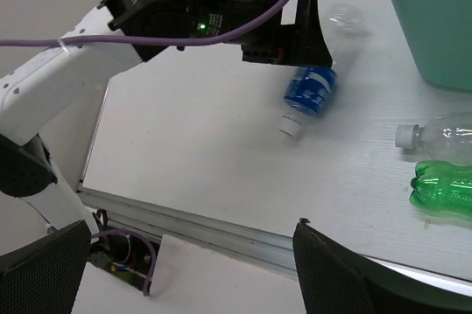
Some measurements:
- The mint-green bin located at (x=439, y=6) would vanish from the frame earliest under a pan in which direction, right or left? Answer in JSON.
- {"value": "left"}
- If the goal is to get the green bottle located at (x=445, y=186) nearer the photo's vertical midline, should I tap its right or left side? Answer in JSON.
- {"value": "right"}
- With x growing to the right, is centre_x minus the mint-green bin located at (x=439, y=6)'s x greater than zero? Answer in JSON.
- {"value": "no"}
